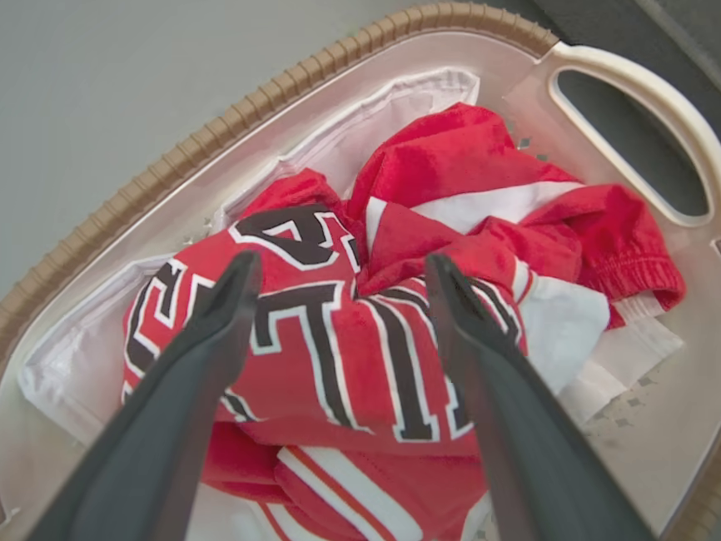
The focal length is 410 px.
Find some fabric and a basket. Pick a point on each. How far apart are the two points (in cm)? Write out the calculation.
Fabric: at (344, 449), depth ≈ 13.8 cm
Basket: at (673, 434), depth ≈ 17.3 cm
Difference in the image plane ≈ 14.8 cm
Depth difference = 17.3 - 13.8 = 3.5 cm
Distance = √(difference in the image plane² + depth difference²) = √(14.8² + 3.5²) = 15.2 cm
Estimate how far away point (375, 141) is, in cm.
21.5
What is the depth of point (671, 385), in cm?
19.0
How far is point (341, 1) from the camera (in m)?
0.346
